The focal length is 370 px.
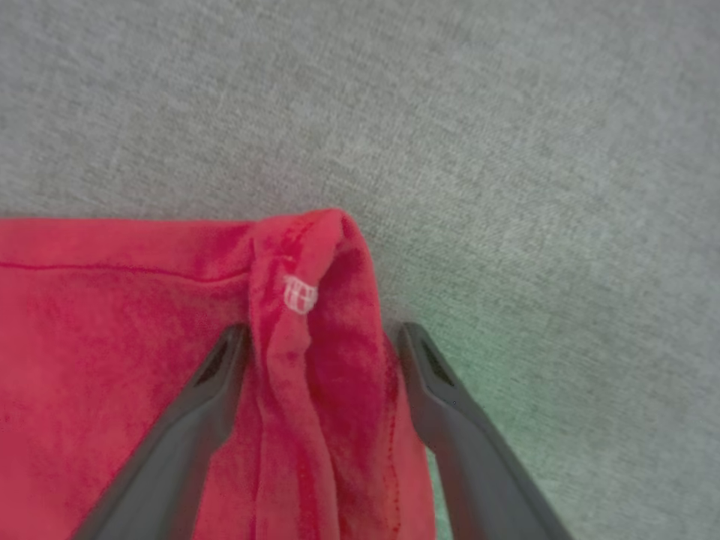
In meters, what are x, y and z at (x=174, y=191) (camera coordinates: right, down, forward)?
(-0.045, -0.019, 0.087)

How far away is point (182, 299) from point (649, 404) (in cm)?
14.0

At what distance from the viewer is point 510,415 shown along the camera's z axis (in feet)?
0.36

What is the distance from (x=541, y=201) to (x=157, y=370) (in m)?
0.11

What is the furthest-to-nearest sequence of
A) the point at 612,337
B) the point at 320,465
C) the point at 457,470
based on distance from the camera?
the point at 612,337
the point at 320,465
the point at 457,470

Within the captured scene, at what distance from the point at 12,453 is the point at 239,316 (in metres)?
0.07

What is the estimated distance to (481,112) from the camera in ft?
0.35

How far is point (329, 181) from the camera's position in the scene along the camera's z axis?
0.10 metres

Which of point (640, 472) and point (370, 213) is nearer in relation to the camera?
point (370, 213)

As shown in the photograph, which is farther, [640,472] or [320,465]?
[640,472]

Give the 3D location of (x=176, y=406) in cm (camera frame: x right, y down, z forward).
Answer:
(-3.5, 2.7, 6.9)

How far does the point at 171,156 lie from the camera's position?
0.09m

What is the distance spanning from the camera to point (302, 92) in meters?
0.09

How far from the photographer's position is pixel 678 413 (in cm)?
12.6

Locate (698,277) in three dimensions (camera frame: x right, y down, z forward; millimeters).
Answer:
(105, 2, 125)

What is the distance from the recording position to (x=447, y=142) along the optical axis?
103mm

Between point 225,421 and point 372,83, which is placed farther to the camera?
point 372,83

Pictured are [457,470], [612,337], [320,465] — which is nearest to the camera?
[457,470]

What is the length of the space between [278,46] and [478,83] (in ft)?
0.18

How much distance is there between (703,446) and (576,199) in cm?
9.4

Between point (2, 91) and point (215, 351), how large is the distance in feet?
0.27

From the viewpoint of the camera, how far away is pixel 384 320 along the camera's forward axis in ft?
0.33

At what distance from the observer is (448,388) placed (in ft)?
0.26
